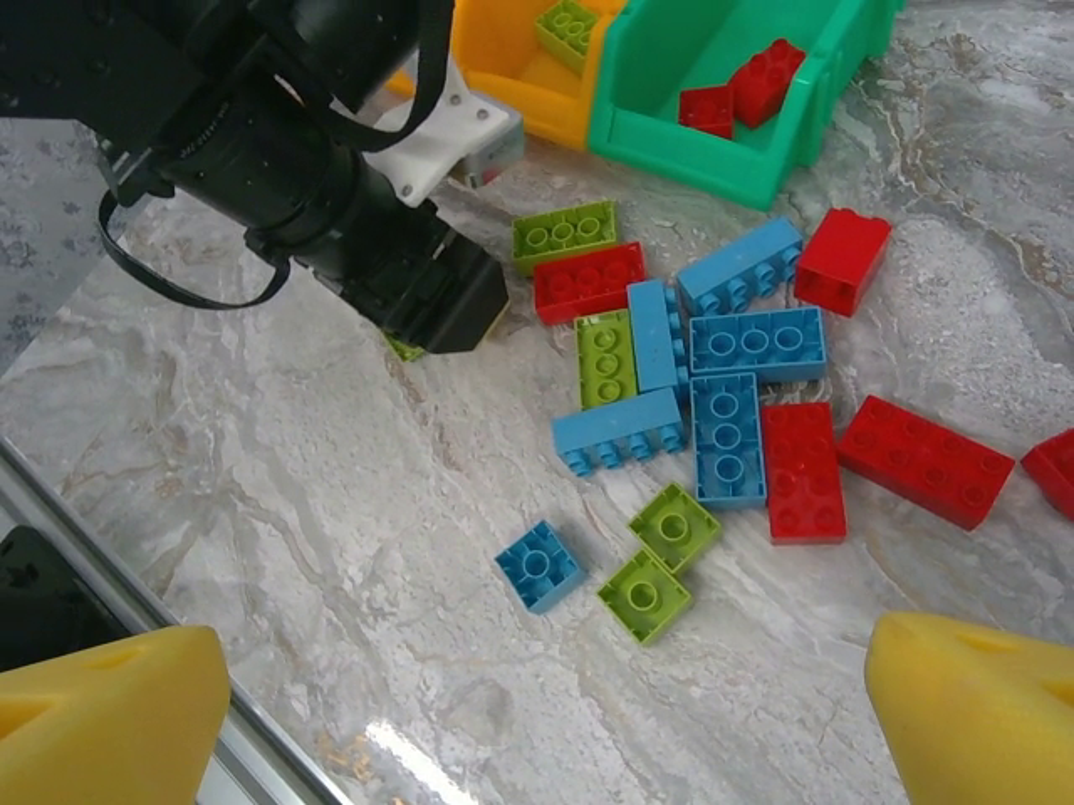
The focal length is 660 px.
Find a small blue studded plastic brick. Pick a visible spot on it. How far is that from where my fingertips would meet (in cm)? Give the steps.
Where the fingertips would meet: pixel (546, 651), depth ≈ 9.3 cm
Small blue studded plastic brick: pixel (539, 566), depth ≈ 32.5 cm
Forward = object depth - fingertip depth = 32.5 - 9.3 = 23.2 cm
Right of the fingertips ≈ -0.1 cm
Down from the fingertips ≈ 4.5 cm
Distance = √(forward² + right² + down²) = √(23.2² + (-0.1)² + 4.5²) = 23.6 cm
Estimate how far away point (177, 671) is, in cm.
8.2
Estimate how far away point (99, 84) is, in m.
0.191
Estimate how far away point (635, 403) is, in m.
0.324
